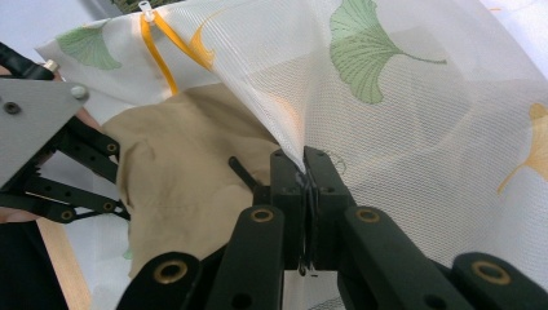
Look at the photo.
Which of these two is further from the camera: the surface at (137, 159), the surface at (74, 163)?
the surface at (74, 163)

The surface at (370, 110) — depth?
20.2 cm

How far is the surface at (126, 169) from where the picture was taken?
19.4 cm

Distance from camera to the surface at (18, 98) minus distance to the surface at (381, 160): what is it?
-8.3 cm

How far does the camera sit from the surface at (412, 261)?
5.6 cm

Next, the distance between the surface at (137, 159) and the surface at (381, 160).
17.4 cm

